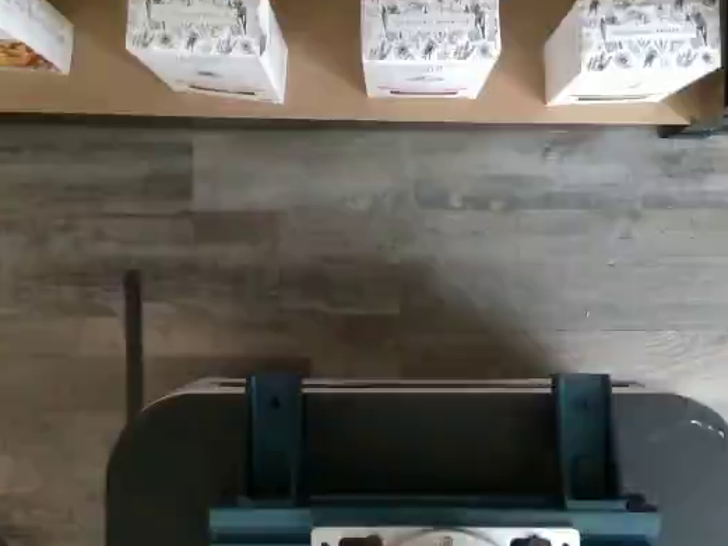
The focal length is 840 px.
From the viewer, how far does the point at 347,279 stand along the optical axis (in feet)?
3.248

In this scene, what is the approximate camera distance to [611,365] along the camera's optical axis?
0.979 metres

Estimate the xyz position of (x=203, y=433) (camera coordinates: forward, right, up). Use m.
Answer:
(0.664, -0.126, -0.126)

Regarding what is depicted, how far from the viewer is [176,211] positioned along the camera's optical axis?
997mm

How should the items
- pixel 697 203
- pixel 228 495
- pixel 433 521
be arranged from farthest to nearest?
1. pixel 697 203
2. pixel 228 495
3. pixel 433 521

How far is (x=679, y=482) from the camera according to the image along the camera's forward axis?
0.654 meters

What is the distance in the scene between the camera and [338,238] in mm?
991

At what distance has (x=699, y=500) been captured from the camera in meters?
0.653

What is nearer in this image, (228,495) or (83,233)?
(228,495)

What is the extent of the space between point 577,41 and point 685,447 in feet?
1.172

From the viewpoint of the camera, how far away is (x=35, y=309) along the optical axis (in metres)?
1.003

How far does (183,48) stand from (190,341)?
379mm

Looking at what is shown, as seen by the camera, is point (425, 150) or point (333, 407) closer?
point (333, 407)

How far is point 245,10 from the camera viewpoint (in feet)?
2.430

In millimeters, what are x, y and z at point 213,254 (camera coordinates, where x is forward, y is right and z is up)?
(996, -179, 21)

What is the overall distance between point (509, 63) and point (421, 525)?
0.541 m

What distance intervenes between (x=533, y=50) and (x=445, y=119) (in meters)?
0.121

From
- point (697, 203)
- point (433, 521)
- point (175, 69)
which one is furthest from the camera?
point (697, 203)

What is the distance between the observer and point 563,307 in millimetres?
981

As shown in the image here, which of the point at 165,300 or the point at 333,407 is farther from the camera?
the point at 165,300

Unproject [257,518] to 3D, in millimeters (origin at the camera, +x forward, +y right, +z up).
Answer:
(602, -75, -174)

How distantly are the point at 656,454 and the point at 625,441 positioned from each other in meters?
0.025

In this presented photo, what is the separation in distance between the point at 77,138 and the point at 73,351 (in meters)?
0.251
